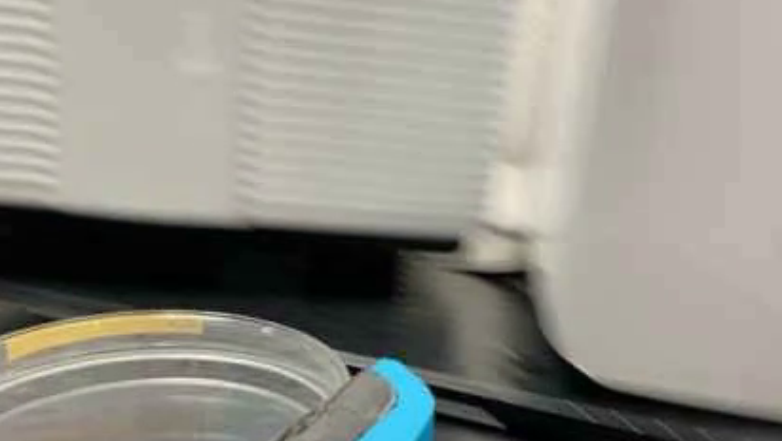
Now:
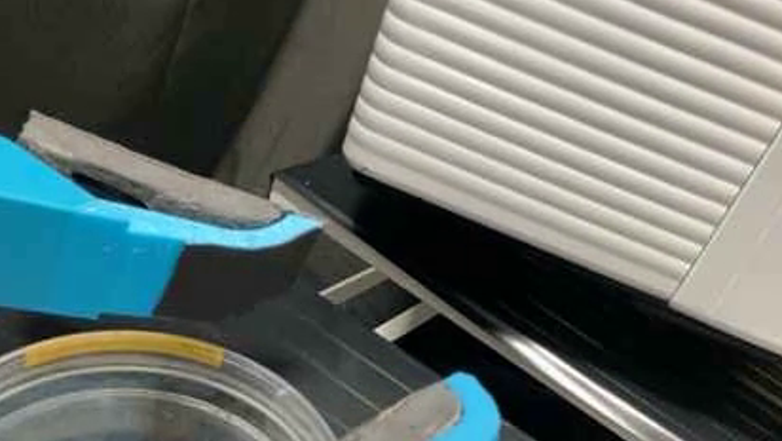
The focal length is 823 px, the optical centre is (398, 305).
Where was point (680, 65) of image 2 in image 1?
[32, 11]
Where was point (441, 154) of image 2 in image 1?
out of view
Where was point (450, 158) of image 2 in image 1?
out of view
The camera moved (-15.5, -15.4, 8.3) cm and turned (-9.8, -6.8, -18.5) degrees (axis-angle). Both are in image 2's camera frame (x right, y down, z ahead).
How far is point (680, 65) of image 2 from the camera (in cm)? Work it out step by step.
Match in image 1: (32, 11)
Lens distortion: small
Without the rotation = (32, 11) rotated by (9.8, 6.8, 18.5) degrees = (254, -237)
Disparity in x = 254 - 680 = -426 px
Pixels from centre = 254 - 398 = -144 px
Depth = (focal length * move right - pixels from centre * move ahead) / disparity = (823 * (-15.5) - (-144) * 8.3) / (-426) = (-12756.5 - (-1195.2)) / (-426) = -11561.3 / (-426) = 27.1 cm
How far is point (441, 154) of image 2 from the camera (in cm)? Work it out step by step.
Match in image 1: out of view, so can't triangulate
Depth by eye: about 31.1 cm
